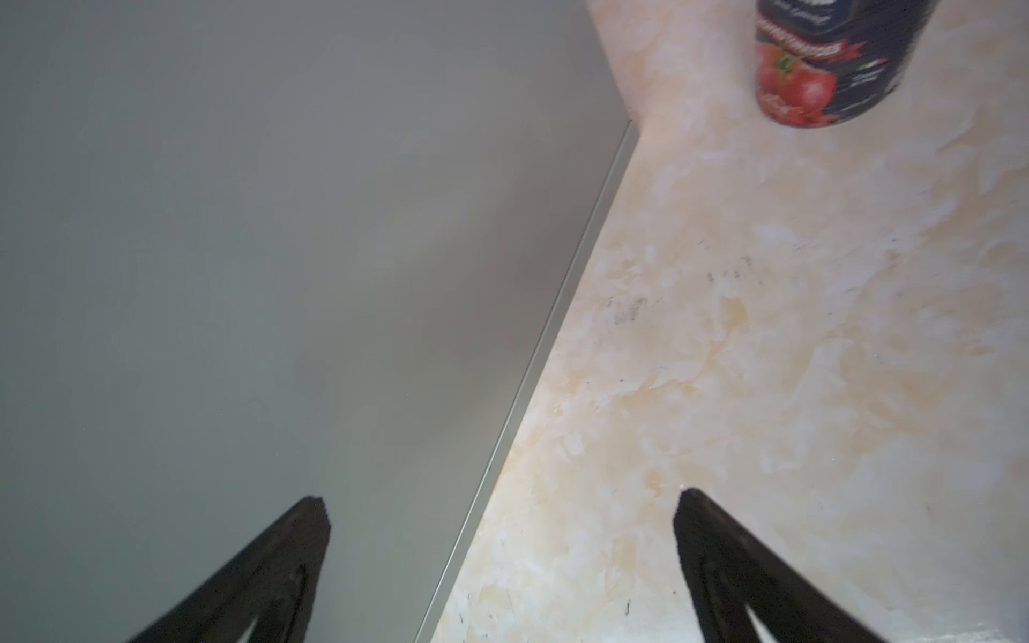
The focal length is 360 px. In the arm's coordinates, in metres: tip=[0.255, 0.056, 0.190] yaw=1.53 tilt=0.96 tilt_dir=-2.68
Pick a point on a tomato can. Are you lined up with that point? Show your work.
Tomato can: pixel (824, 60)
Where the gripper would land if lowered straight down: (650, 465)
Offset right in the image ≈ 0.124 m
Offset up in the image ≈ 0.184 m
Image right, in the arm's axes = (cos(yaw), sin(yaw)) = (cos(1.53), sin(1.53)) = (0.041, 0.999)
Image up, in the arm's axes = (-sin(yaw), cos(yaw)) = (-0.999, 0.041)
Move = offset right × image right + offset up × image up = 0.124 × (0.041, 0.999) + 0.184 × (-0.999, 0.041) = (-0.179, 0.131) m
New position = tip + move = (0.255, 0.056) + (-0.179, 0.131) = (0.076, 0.187) m
Length of the move = √((-0.179)² + 0.131²) = 0.222 m
Lined up (within 0.02 m)? 0.222 ≥ 0.02, so no
